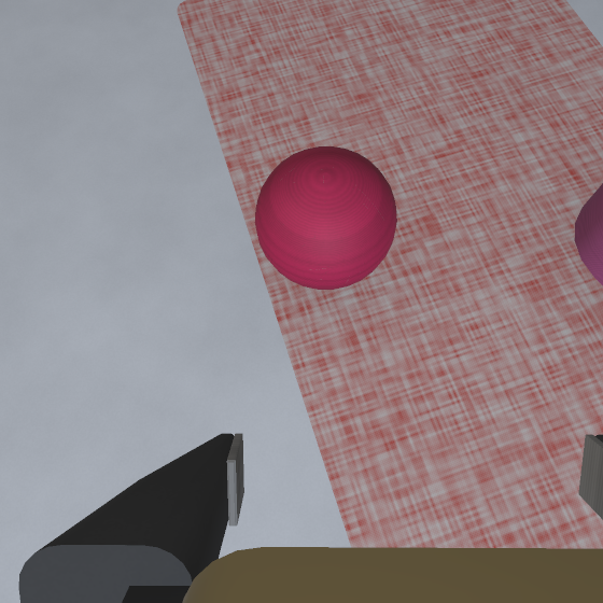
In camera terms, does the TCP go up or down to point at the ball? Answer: Up
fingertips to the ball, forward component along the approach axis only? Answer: 0.05 m
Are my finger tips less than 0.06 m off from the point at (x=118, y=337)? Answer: No
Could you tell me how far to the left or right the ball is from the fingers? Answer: Left: 0.02 m
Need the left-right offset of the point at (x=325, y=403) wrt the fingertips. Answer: Left: 0.02 m
